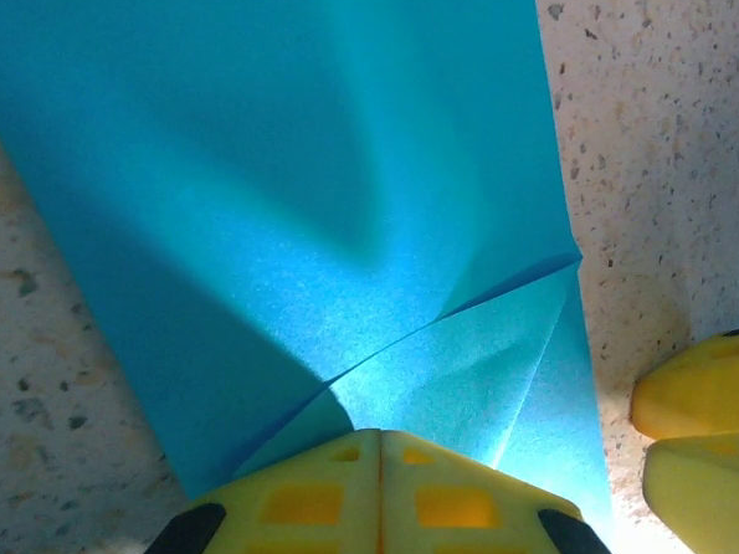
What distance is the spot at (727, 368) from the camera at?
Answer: 12.6cm.
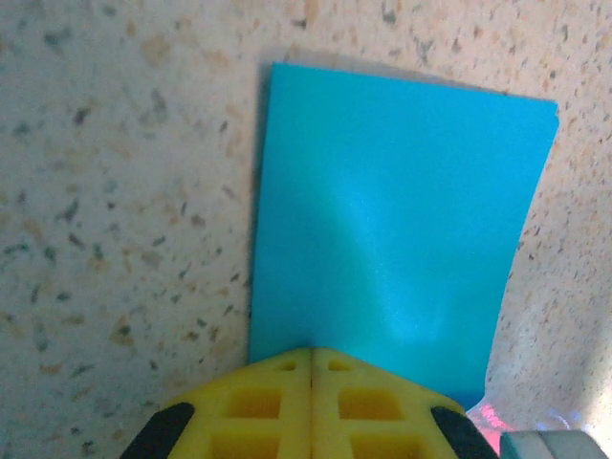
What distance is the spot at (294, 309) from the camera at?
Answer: 8.3cm.
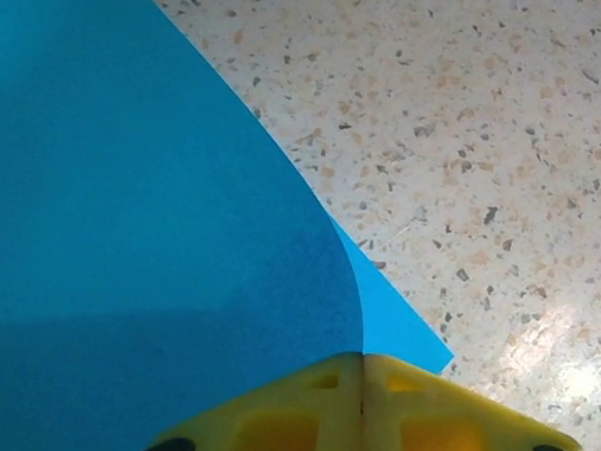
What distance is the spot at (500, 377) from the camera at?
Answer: 13.6cm.
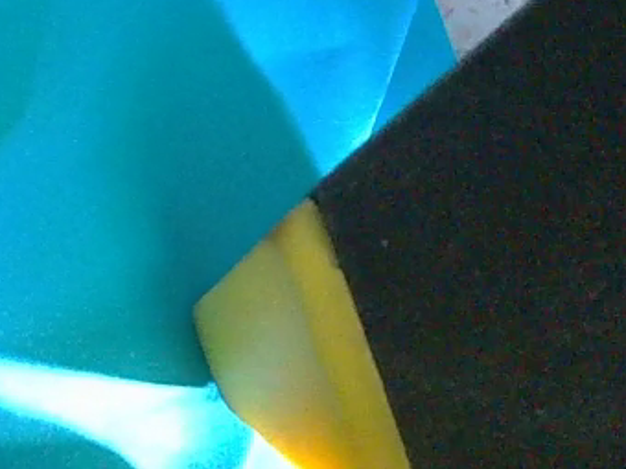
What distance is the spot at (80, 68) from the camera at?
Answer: 9.1cm.
